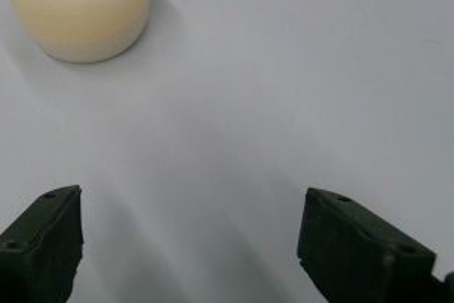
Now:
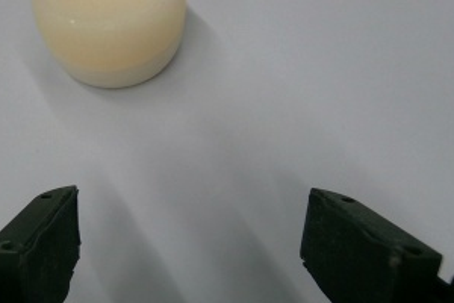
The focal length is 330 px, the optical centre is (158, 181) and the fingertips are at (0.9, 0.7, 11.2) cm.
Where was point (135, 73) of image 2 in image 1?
[105, 47]
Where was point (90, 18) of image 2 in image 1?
out of view
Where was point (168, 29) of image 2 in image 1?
[134, 3]
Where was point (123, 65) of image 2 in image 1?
[92, 38]
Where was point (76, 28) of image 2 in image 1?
[46, 1]
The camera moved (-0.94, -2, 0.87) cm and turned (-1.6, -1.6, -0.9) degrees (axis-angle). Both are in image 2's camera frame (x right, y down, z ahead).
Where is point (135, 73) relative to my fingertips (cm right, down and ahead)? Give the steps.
Same point in image 1: (105, 47)
Lens distortion: small
With the camera's turn undone = (105, 47) rotated by (1.6, 1.6, 0.9) degrees = (116, 36)
Disparity in y = 36 - 73 = -37 px
Pixels from centre = 36 - 181 = -145 px
Depth = (focal length * move down - pixels from centre * move ahead) / disparity = (330 * (-2) - (-145) * 0.87) / (-37) = (-660 - (-126.15)) / (-37) = -533.85 / (-37) = 14.4 cm
Right of the camera = (x - centre x) * depth / focal length = (135 - 158) * 14.4 / 330 = -1.0 cm
Down from the camera = (y - centre y) * depth / focal length = (73 - 181) * 14.4 / 330 = -4.7 cm
From the fingertips = (right, down, depth) - fingertips = (-1.0, -4.7, 14.4) - (0.9, 0.7, 11.2) = (-1.9, -5.4, 3.2) cm
Between the fingers? no
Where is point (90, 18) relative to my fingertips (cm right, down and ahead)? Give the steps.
Same point in image 1: out of view, so can't triangulate
Depth by eye: about 12.2 cm
Right of the camera = (x - centre x) * depth / focal length = (90 - 158) * 12.2 / 330 = -2.5 cm
Down from the camera = (y - centre y) * depth / focal length = (18 - 181) * 12.2 / 330 = -6.0 cm
From the fingertips = (right, down, depth) - fingertips = (-2.5, -6.0, 12.2) - (0.9, 0.7, 11.2) = (-3.4, -6.7, 1.0) cm
Between the fingers? no
